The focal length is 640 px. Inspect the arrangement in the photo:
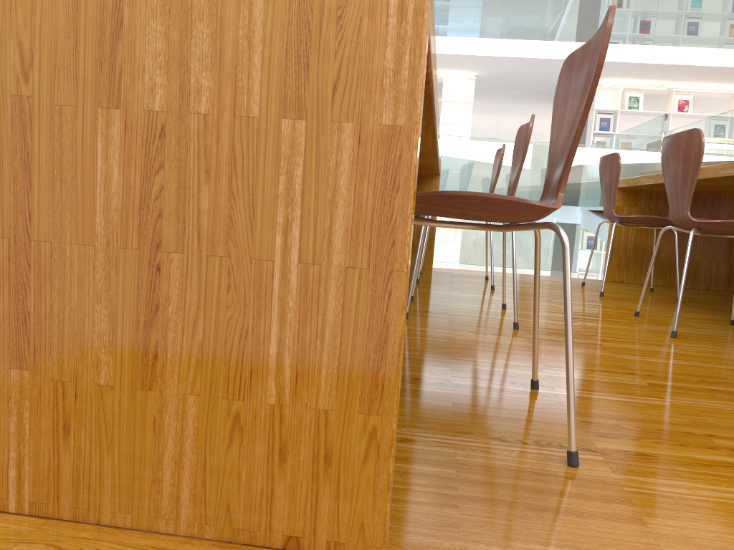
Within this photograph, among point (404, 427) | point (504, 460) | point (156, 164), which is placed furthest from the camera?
point (404, 427)

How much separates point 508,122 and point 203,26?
44.2 feet

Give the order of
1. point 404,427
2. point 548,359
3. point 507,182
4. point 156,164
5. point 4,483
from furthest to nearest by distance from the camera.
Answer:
point 507,182 → point 548,359 → point 404,427 → point 4,483 → point 156,164

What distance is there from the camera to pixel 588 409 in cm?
126

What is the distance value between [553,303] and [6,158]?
237cm

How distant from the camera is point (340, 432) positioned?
0.66m

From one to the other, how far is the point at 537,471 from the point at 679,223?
1671 mm

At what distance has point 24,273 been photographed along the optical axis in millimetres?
682

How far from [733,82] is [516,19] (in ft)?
10.5

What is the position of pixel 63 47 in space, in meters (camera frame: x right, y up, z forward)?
(-0.31, 0.23, 0.65)

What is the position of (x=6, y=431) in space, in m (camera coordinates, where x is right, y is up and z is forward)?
(-0.40, -0.17, 0.70)

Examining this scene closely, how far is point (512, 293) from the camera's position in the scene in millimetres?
2925

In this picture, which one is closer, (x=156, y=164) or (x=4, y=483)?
(x=156, y=164)

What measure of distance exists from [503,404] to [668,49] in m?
8.13

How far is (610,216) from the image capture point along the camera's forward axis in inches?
126

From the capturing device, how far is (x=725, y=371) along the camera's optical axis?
5.50 ft

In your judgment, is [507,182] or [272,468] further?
[507,182]

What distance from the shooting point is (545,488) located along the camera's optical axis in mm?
885

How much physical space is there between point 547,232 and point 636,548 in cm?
325

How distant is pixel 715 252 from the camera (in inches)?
146

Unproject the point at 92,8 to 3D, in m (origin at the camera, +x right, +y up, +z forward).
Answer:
(-0.28, 0.27, 0.64)

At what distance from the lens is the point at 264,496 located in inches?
26.7

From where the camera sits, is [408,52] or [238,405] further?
[238,405]
